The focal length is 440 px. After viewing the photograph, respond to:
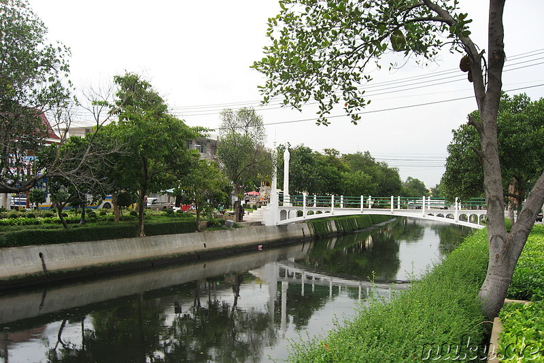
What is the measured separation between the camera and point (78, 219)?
1869 cm

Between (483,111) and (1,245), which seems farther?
(1,245)

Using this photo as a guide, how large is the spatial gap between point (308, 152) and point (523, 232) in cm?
3195

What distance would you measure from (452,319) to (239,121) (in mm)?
24390

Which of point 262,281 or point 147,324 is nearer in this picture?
point 147,324

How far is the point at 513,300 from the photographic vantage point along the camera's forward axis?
7.30m

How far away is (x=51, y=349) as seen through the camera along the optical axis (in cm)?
945

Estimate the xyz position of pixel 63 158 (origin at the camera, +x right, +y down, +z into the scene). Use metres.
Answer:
(-7.30, -0.82, 15.43)

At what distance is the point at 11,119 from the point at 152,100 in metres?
11.3

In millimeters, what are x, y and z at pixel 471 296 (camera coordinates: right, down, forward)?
(3071, 1763, 6773)

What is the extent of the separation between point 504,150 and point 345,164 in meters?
36.7

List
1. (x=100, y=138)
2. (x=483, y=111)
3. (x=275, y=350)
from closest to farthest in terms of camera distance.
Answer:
(x=483, y=111), (x=275, y=350), (x=100, y=138)

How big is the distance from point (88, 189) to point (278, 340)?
9.80 meters

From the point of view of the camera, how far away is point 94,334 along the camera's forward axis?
1054 centimetres

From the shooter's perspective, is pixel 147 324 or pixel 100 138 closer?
pixel 147 324

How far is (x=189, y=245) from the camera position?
71.2 ft

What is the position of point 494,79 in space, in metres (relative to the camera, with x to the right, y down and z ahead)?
(3.57, -1.63, 7.07)

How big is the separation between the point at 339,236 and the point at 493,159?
29930mm

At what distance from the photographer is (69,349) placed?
9.47m

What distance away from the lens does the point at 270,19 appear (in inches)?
296

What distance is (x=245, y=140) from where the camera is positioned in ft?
91.7

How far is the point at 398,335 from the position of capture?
185 inches

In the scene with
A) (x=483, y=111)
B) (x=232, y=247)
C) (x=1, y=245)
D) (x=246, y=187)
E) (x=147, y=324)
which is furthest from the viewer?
(x=246, y=187)
